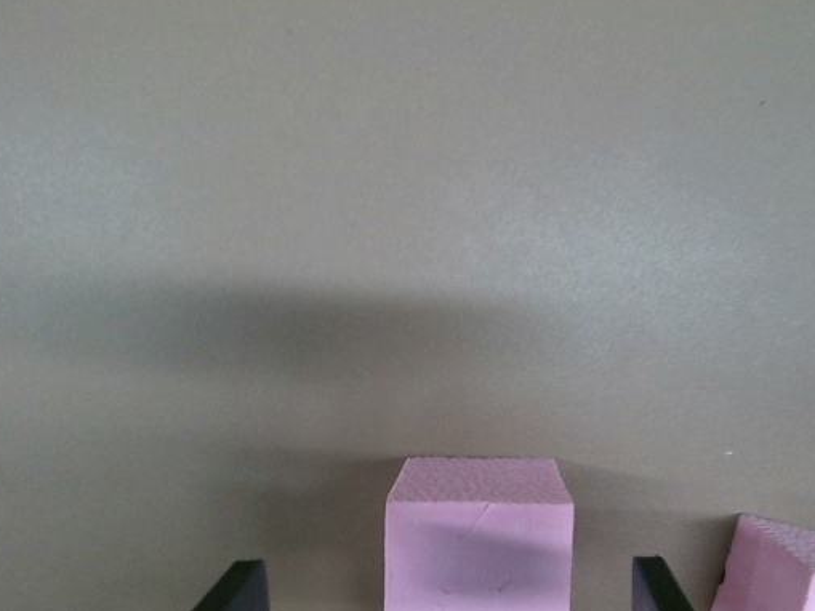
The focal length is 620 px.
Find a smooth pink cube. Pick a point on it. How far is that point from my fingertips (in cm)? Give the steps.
Where the fingertips would meet: pixel (451, 567), depth ~ 16.4 cm
Smooth pink cube: pixel (477, 571), depth ~ 19.4 cm
Ahead = object depth - fingertip depth = 19.4 - 16.4 = 3.0 cm
Right of the fingertips ~ 0.6 cm
Down from the fingertips ~ 1.3 cm
Distance = sqrt(ahead**2 + right**2 + down**2) = sqrt(3.0**2 + 0.6**2 + 1.3**2) = 3.3 cm
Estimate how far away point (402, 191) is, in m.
0.240
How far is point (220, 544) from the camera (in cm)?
25.0
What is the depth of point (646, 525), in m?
0.252
